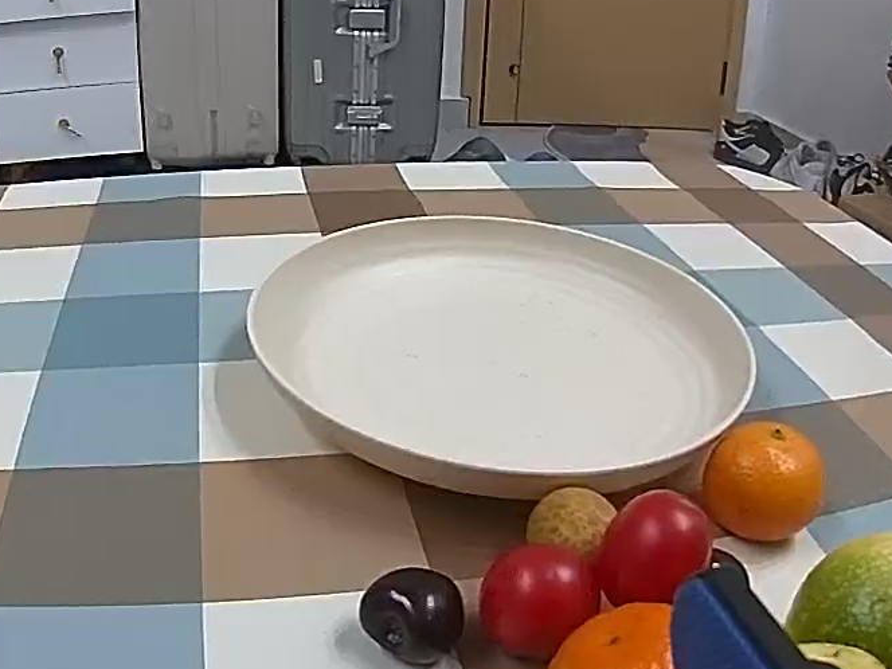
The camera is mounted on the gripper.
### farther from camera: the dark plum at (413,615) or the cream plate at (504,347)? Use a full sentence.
In terms of distance to the camera, between the dark plum at (413,615) and the cream plate at (504,347) the larger belongs to the cream plate.

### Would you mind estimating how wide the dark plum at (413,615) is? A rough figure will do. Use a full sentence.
The breadth of the dark plum at (413,615) is about 3 cm.

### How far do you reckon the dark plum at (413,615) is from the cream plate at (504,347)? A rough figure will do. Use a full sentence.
From the dark plum at (413,615) to the cream plate at (504,347) it is 17 cm.

